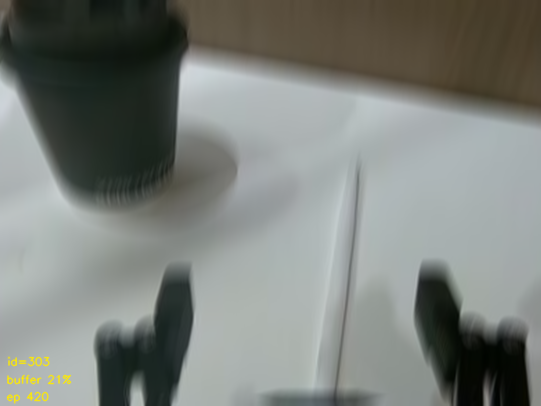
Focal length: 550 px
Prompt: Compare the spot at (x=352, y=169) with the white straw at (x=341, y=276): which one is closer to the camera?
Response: The white straw at (x=341, y=276).

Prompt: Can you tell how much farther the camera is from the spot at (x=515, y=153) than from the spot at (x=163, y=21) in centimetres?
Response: 11.6 cm.

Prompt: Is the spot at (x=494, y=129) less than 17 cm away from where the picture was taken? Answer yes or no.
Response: No.

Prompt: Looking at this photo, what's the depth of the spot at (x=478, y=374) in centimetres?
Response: 14.3 cm.

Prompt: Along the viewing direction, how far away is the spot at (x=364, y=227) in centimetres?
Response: 30.6 cm.

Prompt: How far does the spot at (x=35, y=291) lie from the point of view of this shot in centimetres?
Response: 26.4 cm.

